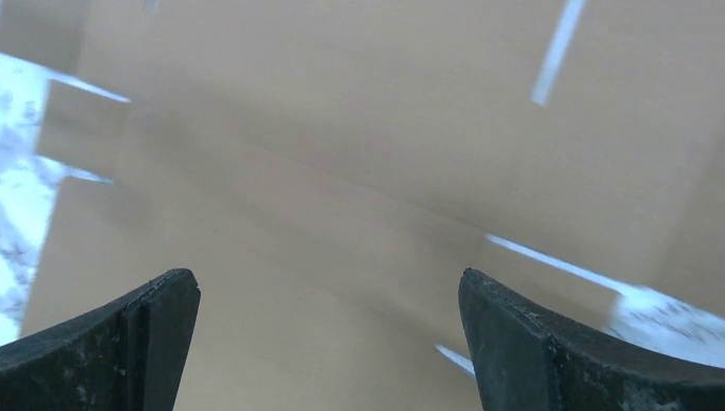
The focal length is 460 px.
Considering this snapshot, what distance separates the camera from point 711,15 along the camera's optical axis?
0.181 meters

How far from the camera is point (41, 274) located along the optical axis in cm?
34.8

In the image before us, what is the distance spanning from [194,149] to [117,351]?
209 mm

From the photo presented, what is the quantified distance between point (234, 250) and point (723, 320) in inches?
9.21

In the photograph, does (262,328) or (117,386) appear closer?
(117,386)

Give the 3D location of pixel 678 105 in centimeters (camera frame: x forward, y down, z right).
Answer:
(18.4, -3.9, 12.4)

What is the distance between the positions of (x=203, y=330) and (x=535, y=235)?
0.661 ft

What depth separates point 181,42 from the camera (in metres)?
0.292

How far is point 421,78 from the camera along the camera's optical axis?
0.226m

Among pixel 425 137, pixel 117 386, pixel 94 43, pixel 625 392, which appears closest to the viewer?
pixel 625 392

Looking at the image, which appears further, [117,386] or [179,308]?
[179,308]

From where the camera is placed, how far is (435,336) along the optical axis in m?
0.220

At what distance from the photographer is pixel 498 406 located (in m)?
0.111

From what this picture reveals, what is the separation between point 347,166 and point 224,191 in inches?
3.29

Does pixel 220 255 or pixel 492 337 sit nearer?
pixel 492 337

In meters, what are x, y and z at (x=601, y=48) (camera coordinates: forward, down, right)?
(0.196, -0.065, 0.100)

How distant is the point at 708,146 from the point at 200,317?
271mm

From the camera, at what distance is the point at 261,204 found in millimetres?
263

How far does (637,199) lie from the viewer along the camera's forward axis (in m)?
0.189

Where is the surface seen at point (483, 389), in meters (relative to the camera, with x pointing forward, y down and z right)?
(0.124, 0.050, 0.033)

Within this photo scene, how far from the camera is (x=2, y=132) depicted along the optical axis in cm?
37.6

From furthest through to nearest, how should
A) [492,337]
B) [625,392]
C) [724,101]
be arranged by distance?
1. [724,101]
2. [492,337]
3. [625,392]

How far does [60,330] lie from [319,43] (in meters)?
0.201
